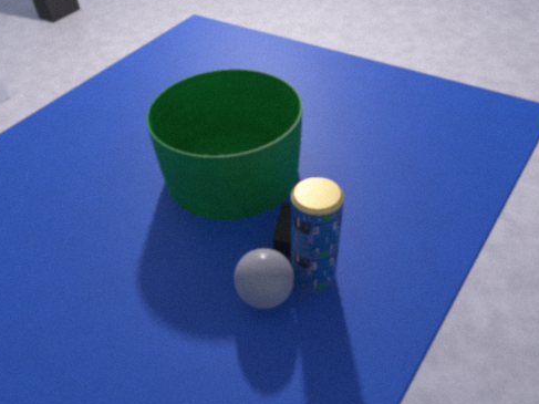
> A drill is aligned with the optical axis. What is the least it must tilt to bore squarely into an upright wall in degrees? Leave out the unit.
43
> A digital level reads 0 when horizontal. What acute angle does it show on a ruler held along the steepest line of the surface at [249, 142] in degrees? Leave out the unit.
0
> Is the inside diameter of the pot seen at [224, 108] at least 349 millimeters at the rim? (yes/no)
No
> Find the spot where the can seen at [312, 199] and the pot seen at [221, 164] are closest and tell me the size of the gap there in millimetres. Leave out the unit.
94
